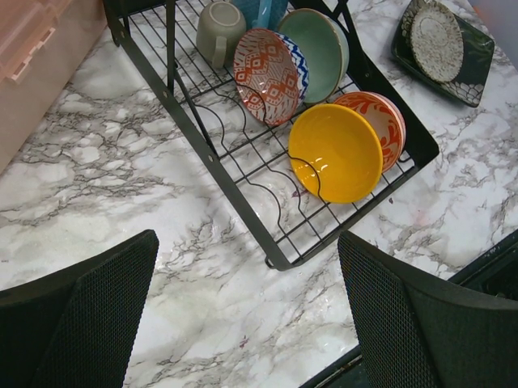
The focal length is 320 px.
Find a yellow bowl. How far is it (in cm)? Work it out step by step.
Location: (332, 137)
Edges: (335, 104), (335, 202)
Size in the image = 202 - 104 = 98 px
True size ≈ 12.3 cm
Depth = focal length · true size / size in the image = 320 · 12.3 / 98 = 40.2 cm
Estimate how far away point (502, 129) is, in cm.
58.5
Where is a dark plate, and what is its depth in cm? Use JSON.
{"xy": [466, 88], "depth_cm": 56.0}
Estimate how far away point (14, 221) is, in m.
0.341
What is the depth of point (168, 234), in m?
0.379
